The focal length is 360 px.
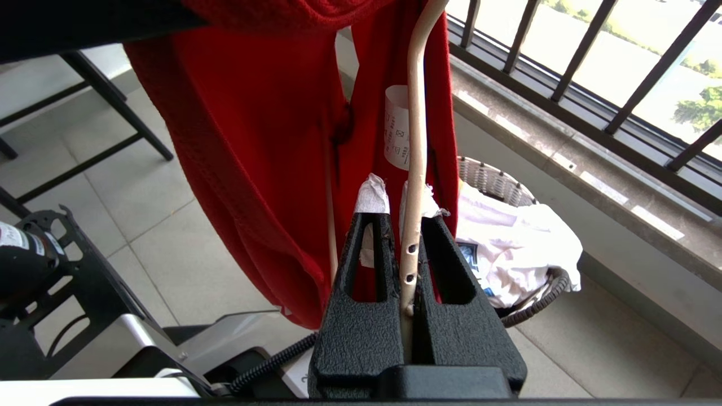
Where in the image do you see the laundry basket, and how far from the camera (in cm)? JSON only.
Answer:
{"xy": [497, 180], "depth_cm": 71.0}

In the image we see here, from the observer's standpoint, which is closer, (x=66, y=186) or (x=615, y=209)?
(x=615, y=209)

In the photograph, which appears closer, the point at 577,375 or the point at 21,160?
the point at 577,375

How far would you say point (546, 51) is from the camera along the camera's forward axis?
813 millimetres

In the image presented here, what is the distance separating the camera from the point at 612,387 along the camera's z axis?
788 mm

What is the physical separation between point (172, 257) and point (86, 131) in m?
0.693

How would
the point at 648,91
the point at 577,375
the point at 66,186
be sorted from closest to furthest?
1. the point at 648,91
2. the point at 577,375
3. the point at 66,186

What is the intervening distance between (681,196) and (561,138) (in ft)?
0.809

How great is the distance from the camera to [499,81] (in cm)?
86.1

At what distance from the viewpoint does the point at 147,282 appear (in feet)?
3.248

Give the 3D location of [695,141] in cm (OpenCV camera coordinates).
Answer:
(58.6, -10.8, 63.4)

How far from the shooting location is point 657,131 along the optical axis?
0.740 metres

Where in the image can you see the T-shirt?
[253,168]

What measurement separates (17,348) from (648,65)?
3.496ft

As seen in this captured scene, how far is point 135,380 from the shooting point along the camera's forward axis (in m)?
0.331

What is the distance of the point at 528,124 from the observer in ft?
2.745

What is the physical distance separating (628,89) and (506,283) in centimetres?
49.5

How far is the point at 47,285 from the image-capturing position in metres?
0.452

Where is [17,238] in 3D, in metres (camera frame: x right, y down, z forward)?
(-0.408, 0.043, 0.425)
